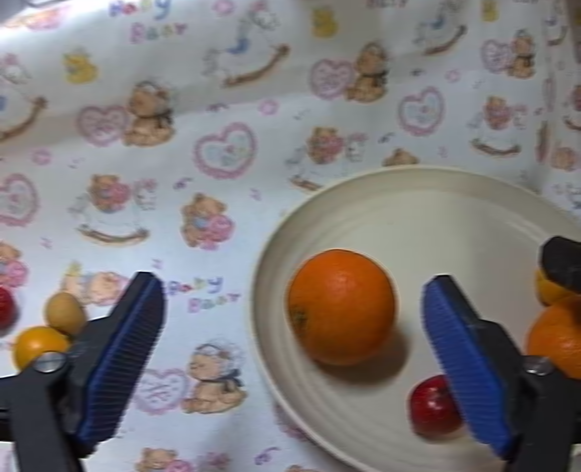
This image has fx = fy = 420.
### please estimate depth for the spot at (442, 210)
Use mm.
246 mm.

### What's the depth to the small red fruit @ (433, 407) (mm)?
About 145 mm.

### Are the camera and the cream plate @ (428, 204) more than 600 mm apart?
no

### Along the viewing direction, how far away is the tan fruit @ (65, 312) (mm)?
Depth: 187 mm.

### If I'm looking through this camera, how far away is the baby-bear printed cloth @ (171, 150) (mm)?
Its depth is about 219 mm.

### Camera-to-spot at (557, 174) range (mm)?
About 309 mm from the camera.

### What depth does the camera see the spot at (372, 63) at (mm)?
Somewhere near 229 mm.

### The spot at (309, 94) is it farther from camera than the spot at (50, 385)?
yes

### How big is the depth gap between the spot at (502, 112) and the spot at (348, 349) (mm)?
103 mm, approximately.

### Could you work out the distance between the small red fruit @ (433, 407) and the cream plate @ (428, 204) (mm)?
Looks like 138 mm.

